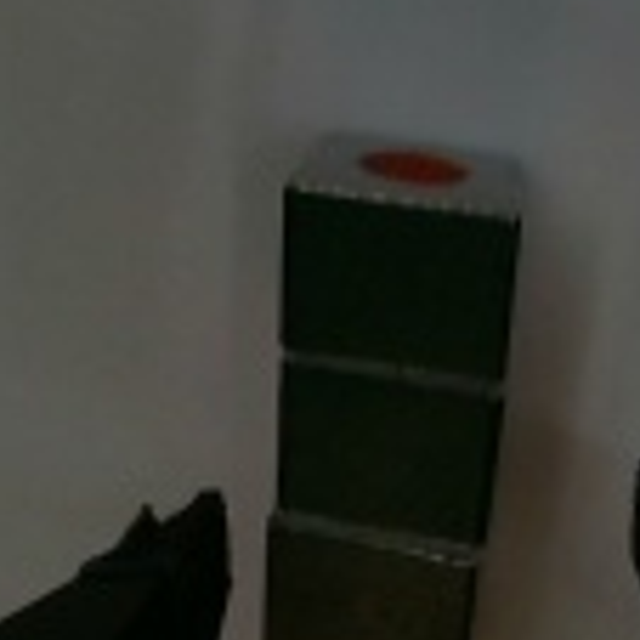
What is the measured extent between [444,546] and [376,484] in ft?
0.05

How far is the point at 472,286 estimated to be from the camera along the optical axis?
159 millimetres

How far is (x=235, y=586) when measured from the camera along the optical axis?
0.735ft

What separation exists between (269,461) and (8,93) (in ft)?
0.29

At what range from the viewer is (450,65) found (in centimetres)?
18.9

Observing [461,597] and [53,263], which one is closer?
[461,597]

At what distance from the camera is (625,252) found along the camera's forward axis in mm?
187

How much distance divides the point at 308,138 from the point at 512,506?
0.257ft

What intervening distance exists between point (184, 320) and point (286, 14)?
5.8cm

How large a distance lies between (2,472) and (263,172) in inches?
3.67

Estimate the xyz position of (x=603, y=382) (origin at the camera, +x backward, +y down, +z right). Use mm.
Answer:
(-193, 10, 63)

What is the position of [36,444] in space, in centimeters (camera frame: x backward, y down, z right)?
(-22.9, 2.4, -7.1)

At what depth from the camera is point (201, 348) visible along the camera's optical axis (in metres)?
0.21

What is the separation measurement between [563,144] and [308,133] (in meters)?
0.06

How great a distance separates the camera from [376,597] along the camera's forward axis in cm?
17.4

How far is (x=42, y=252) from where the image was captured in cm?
21.9

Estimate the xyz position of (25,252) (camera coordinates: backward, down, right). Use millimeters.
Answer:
(-220, -12, -70)

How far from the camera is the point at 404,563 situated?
172mm

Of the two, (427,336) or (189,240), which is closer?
(427,336)

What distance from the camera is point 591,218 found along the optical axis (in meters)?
0.19

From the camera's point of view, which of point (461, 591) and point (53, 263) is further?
point (53, 263)
